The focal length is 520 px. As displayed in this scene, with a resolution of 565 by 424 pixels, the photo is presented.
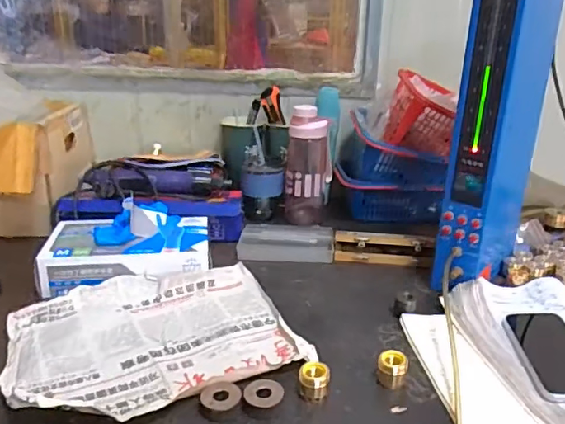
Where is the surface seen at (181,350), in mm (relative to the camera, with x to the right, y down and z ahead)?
(-116, 160, 615)

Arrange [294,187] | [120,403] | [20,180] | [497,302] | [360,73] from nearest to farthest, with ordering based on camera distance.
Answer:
[120,403], [497,302], [20,180], [294,187], [360,73]

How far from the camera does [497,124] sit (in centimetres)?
62.8

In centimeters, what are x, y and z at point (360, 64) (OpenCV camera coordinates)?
(15.6, -29.2, 102.8)

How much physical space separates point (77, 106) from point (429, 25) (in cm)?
70.1

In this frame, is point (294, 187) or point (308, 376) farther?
point (294, 187)

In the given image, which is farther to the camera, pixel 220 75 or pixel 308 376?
pixel 220 75

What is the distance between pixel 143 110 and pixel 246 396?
2.262 ft

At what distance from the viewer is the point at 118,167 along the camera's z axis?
2.962 feet

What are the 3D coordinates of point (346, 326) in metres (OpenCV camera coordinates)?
(0.082, 0.146, 0.662)

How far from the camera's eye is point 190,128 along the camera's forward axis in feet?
3.46

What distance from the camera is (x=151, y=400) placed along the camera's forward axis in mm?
535

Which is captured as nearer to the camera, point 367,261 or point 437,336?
point 437,336

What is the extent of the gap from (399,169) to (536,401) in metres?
0.47

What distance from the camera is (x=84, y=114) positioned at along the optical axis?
1047 millimetres

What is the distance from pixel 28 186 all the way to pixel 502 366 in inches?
28.26

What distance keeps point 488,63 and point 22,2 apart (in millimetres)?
856

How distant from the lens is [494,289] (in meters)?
0.73

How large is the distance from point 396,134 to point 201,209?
1.175ft

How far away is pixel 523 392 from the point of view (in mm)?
544

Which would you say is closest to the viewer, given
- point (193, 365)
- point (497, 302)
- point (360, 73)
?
point (193, 365)

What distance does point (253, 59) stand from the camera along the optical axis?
281.6 cm

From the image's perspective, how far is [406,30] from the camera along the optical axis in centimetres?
100.6
